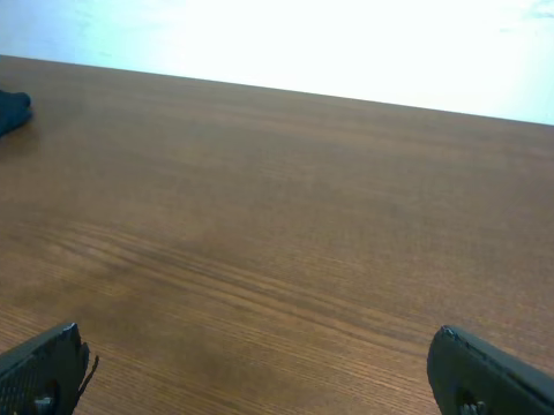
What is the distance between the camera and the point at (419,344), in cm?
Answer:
approx. 26.2 cm
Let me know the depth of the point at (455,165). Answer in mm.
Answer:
approx. 444 mm
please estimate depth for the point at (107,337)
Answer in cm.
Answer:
approx. 25.5 cm
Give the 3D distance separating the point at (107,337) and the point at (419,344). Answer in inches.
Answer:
approx. 8.5 in
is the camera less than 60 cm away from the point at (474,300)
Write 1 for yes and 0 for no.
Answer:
1
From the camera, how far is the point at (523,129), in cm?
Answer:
approx. 51.8 cm
